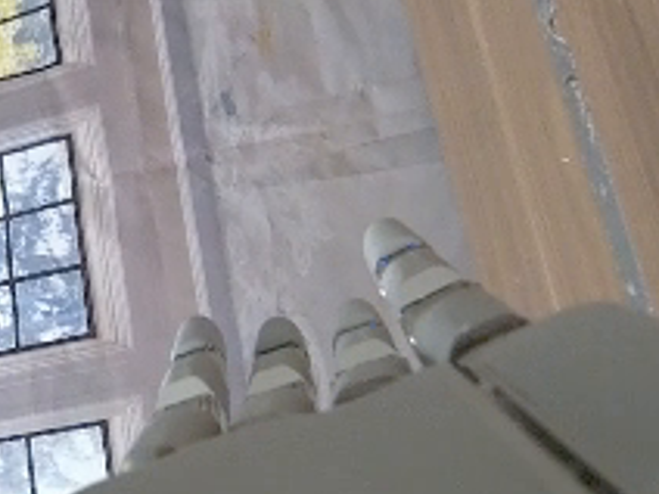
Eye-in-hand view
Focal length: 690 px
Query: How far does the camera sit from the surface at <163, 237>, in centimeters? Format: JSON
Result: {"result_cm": 56.1}
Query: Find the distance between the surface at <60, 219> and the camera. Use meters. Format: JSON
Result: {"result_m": 0.562}
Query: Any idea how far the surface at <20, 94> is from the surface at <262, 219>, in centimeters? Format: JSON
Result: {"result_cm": 24.8}
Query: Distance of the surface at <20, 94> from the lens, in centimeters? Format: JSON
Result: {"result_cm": 58.3}
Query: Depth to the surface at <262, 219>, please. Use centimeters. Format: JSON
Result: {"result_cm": 56.8}
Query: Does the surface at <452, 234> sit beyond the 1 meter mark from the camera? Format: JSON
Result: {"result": false}
